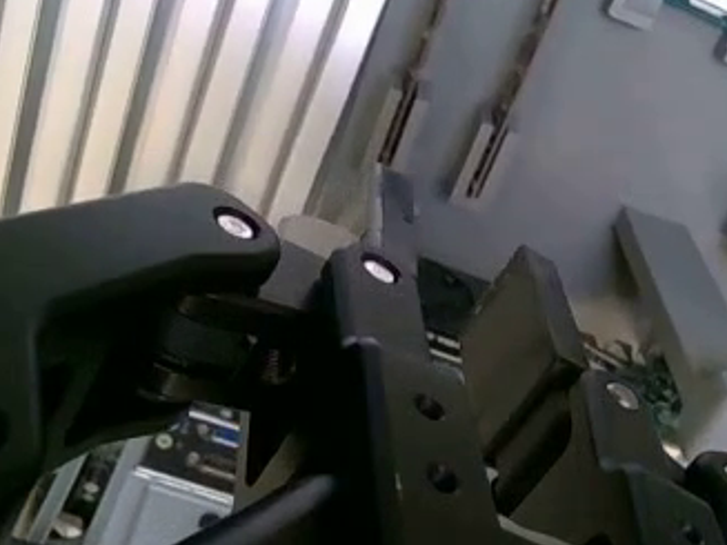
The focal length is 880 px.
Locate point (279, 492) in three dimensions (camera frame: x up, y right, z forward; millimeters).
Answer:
(-21, -8, 83)

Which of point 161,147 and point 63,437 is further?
point 161,147

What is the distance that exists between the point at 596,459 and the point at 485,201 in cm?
23.9

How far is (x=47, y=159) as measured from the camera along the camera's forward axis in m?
0.370

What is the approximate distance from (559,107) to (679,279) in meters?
0.081

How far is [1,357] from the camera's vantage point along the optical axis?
0.072 meters

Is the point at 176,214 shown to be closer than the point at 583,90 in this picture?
Yes

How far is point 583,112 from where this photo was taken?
1.105ft

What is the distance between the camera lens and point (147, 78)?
1.149 ft

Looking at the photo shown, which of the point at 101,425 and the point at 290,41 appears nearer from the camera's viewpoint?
the point at 101,425

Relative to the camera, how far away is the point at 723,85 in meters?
0.328

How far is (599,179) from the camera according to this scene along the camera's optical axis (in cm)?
35.0

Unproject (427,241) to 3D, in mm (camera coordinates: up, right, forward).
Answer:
(13, 28, 371)

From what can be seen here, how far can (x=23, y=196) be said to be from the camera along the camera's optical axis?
380mm

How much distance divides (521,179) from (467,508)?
0.941 feet

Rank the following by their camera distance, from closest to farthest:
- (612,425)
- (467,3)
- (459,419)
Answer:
(459,419) < (612,425) < (467,3)

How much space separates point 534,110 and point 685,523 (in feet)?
0.865

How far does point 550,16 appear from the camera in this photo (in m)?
0.309

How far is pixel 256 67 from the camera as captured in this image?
1.131 ft

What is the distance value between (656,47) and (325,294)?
0.257 meters

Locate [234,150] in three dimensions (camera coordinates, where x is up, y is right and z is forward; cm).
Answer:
(5.0, -5.2, 36.3)

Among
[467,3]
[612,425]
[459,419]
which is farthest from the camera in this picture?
[467,3]

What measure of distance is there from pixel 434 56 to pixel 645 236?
107 millimetres
